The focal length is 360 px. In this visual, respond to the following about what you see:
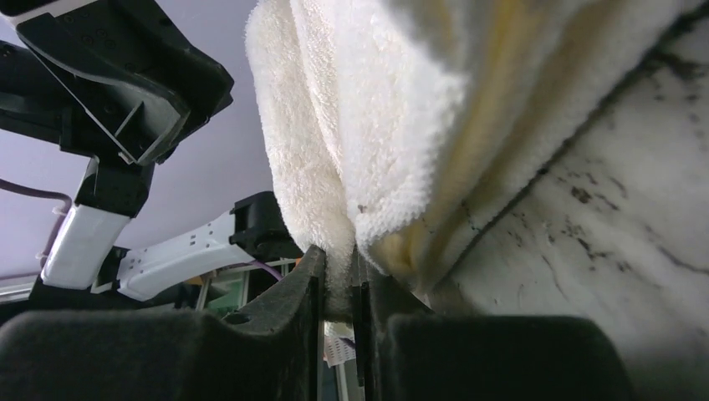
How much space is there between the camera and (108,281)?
487 mm

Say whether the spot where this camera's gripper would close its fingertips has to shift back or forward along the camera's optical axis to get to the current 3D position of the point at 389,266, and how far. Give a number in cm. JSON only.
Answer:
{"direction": "back", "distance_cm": 1.9}

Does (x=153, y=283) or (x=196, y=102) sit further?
(x=153, y=283)

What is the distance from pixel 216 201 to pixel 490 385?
81.7cm

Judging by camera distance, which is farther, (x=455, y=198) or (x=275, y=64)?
(x=275, y=64)

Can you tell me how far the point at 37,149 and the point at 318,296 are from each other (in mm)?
818

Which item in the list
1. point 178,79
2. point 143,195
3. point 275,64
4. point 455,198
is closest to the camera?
point 455,198

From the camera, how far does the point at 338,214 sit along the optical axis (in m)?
0.149

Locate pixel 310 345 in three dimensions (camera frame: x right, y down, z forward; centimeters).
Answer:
(-1.1, 3.5, 8.8)

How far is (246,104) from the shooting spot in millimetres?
682

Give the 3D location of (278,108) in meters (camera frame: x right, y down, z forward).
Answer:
(-0.038, -0.046, 0.174)

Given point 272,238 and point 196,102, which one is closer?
point 196,102

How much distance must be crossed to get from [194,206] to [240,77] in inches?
11.91

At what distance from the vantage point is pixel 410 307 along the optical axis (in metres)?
0.080

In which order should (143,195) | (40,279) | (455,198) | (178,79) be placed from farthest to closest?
(40,279)
(143,195)
(178,79)
(455,198)

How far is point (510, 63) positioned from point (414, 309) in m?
0.061

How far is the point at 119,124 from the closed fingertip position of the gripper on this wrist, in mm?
187

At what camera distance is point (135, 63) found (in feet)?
0.738

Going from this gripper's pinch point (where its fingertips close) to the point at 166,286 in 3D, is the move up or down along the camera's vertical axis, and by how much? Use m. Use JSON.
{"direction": "down", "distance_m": 0.098}

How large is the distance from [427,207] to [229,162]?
697 millimetres

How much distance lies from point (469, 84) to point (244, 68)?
0.641 meters

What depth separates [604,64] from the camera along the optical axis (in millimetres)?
74

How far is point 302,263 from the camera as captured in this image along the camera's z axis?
0.379ft

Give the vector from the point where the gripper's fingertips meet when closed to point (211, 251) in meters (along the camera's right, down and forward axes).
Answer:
(-0.181, 0.043, 0.316)

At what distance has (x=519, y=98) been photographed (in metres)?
0.087

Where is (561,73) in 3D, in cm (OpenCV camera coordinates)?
(4.7, -2.9, 8.2)

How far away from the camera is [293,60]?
0.170 m
